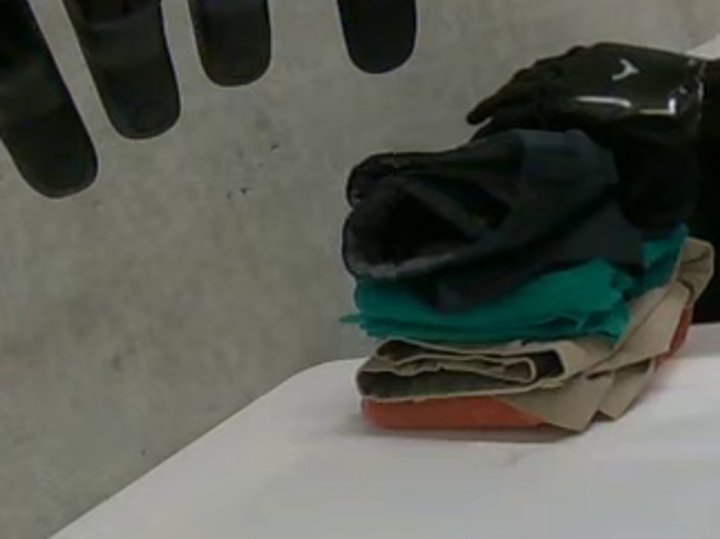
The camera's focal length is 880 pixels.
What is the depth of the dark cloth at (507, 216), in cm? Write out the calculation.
Actual size ≈ 19.1 cm
Opposite edges: (342, 247), (614, 196)
Apparent size = sqrt((614 - 342)^2 + (247 - 196)^2) = 277 px
Depth = focal length * actual size / apparent size = 880 * 19.1 / 277 = 60.7 cm
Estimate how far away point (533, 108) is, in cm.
60.1
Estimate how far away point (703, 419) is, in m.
0.576
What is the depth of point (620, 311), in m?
0.594
